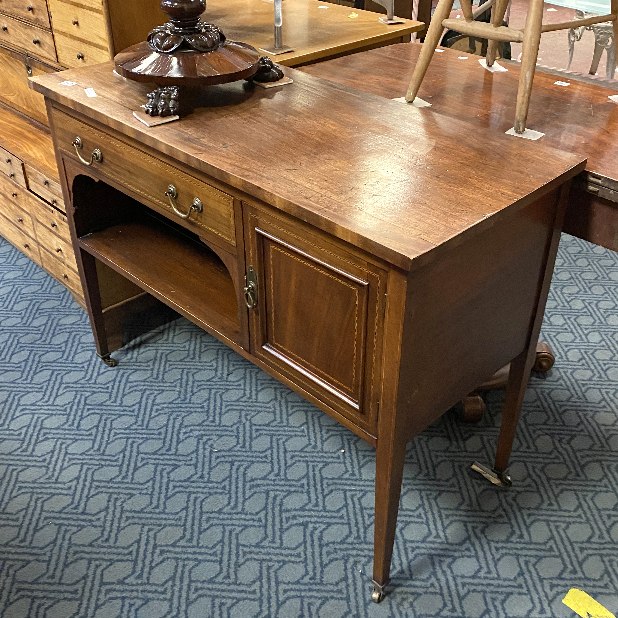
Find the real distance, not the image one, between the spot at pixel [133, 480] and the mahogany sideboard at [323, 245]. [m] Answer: approximately 0.95 m
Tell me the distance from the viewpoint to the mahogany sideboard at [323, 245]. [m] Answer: approximately 1.88 m
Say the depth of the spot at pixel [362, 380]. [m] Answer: approximately 1.96 m
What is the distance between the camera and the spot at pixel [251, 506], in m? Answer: approximately 2.42 m
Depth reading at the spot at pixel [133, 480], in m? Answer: approximately 2.50 m
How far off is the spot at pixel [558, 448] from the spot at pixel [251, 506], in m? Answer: approximately 0.81 m
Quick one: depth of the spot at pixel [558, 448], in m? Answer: approximately 2.60 m
